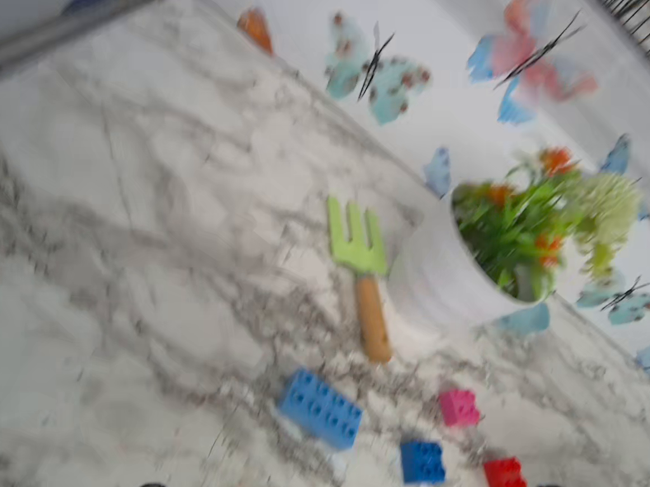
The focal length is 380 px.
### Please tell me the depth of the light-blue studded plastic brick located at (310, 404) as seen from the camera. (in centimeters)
29.0 centimeters

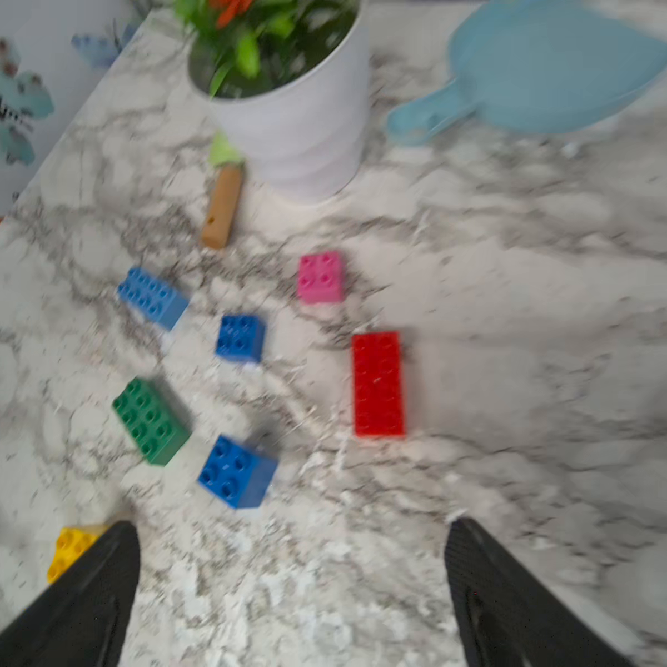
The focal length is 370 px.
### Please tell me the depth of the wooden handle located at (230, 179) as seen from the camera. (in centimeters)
35.2 centimeters

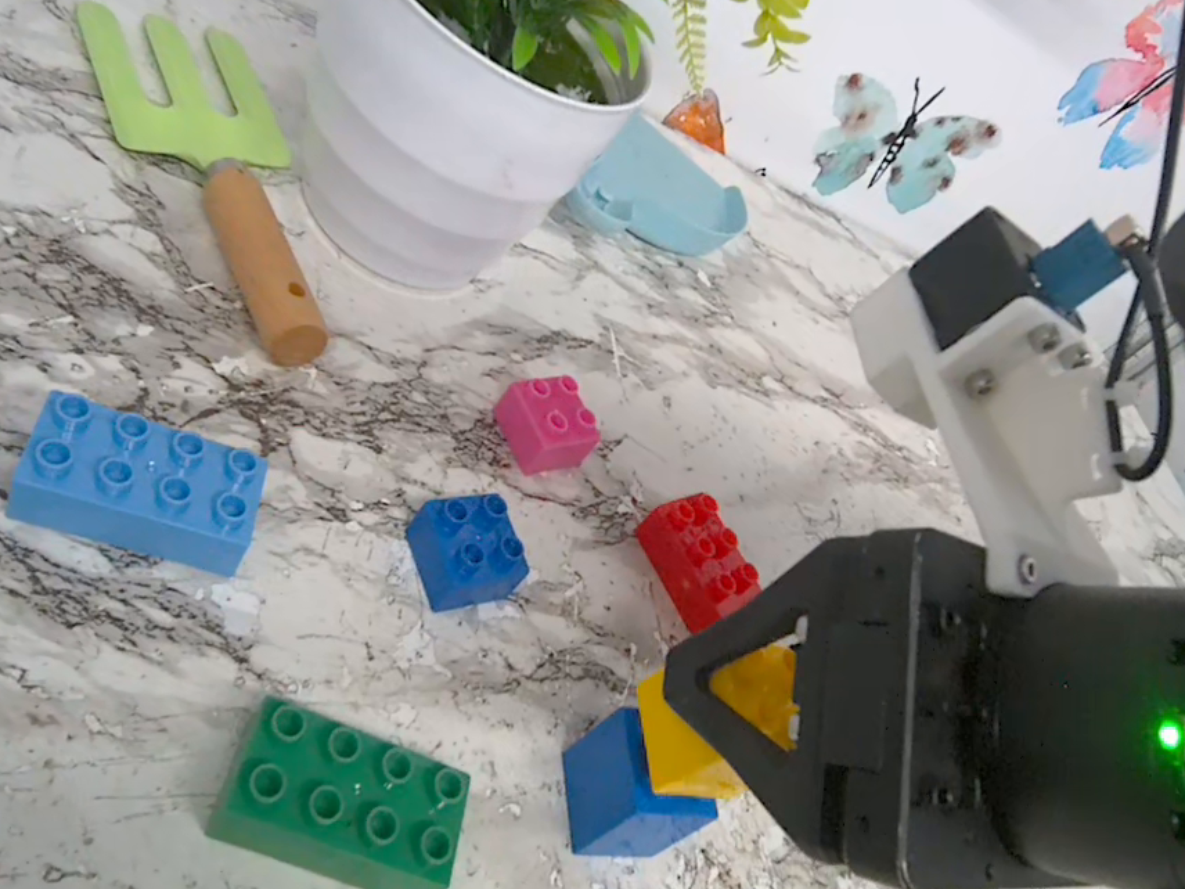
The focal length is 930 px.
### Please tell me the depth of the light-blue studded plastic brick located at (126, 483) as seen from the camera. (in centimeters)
26.2 centimeters

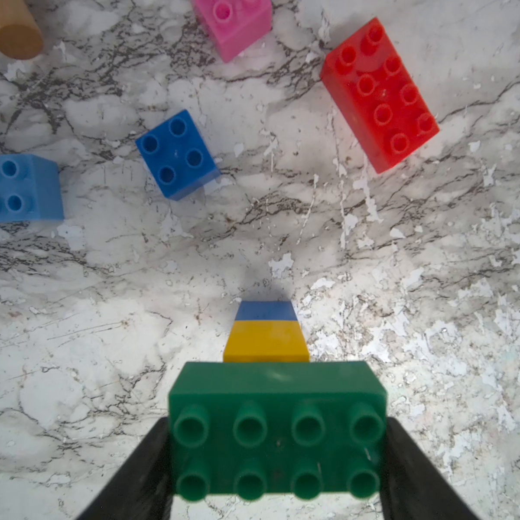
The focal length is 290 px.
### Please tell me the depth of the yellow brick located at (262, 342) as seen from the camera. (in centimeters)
12.2 centimeters

